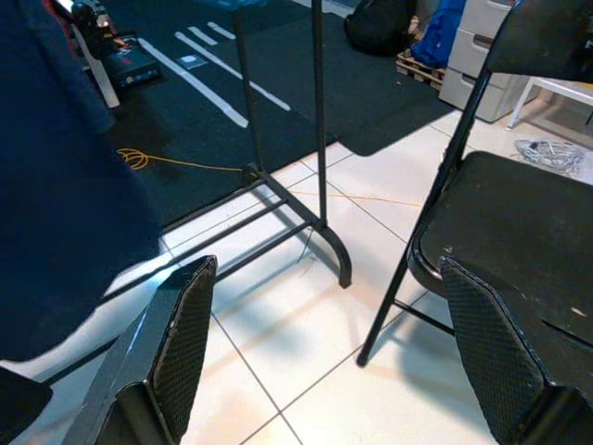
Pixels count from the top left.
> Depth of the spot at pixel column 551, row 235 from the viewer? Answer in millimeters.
About 591mm.
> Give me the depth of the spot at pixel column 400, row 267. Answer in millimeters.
About 722mm.
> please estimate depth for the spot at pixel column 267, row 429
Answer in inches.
About 29.7in.
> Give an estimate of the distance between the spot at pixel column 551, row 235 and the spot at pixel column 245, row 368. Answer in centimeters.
About 65.2cm.
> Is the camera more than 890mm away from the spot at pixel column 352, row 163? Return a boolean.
True
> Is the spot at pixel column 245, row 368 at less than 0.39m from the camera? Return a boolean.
False
